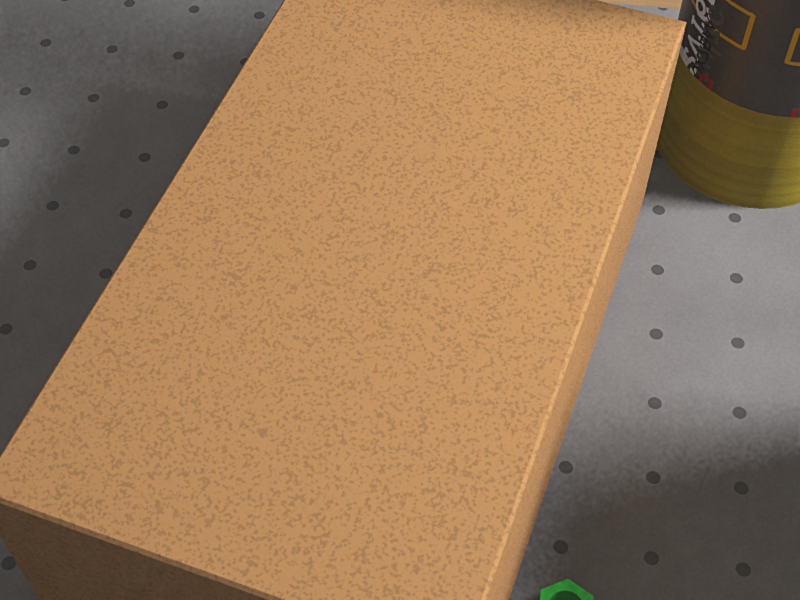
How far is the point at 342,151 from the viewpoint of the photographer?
0.987ft

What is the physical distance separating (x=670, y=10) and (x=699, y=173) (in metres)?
0.081

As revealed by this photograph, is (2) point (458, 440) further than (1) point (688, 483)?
No

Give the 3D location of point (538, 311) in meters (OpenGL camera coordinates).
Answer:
(0.030, -0.002, -0.274)

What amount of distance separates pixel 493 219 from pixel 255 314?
59 mm

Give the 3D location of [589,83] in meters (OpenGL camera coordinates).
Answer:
(0.047, 0.054, -0.314)

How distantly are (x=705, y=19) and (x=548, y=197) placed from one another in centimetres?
9.1

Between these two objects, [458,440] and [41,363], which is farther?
[41,363]

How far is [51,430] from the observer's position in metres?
0.257

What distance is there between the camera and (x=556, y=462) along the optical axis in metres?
0.336

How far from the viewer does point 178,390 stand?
0.861 ft

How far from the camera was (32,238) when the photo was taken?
38.0 cm

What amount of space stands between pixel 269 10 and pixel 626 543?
0.223 m

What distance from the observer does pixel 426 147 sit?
30.2cm

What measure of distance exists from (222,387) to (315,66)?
0.312 ft

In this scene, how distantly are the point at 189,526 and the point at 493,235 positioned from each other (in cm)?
9.4

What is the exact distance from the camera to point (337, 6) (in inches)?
13.00

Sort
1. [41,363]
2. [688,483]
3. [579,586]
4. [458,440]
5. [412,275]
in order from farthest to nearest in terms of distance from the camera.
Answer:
[41,363], [688,483], [579,586], [412,275], [458,440]

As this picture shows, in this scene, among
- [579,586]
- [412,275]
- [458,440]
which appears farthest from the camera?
[579,586]

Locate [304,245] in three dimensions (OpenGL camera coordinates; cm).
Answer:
(-2.1, 1.2, -28.5)

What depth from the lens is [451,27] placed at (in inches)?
12.82

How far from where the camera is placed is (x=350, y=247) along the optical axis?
0.284 metres

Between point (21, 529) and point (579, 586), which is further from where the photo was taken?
point (579, 586)
